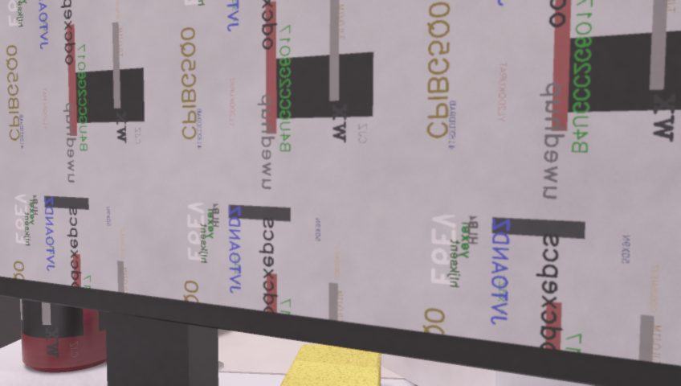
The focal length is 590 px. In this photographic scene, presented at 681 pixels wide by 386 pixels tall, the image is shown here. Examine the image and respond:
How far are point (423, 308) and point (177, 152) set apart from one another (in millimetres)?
135

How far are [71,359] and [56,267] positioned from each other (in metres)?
0.24

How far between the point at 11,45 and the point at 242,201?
0.547ft

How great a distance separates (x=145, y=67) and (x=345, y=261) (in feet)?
0.45

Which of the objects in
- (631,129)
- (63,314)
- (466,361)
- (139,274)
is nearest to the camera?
(631,129)

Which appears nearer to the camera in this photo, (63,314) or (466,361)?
(466,361)

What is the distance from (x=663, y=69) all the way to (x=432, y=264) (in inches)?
4.15

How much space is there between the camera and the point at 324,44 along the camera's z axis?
0.800 ft

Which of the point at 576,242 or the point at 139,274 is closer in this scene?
the point at 576,242

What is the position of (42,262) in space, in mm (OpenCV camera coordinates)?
(-161, 38, 319)

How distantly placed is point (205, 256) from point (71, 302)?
0.305 feet

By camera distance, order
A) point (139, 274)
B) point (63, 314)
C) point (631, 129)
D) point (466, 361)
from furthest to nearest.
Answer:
point (63, 314)
point (139, 274)
point (466, 361)
point (631, 129)

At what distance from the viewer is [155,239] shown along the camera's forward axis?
287mm

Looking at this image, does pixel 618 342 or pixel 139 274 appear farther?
pixel 139 274

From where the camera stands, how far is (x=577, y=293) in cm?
21.0

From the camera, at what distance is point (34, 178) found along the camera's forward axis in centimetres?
31.8

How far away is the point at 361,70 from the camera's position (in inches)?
9.36

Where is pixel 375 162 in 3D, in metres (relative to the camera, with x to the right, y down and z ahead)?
(0.014, -0.013, 0.238)

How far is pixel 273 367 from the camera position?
528mm

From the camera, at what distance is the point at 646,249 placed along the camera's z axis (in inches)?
7.87

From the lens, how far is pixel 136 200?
0.29 meters

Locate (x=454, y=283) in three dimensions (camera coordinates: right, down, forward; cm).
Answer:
(4.4, 3.5, 22.8)

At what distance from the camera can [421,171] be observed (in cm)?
23.0
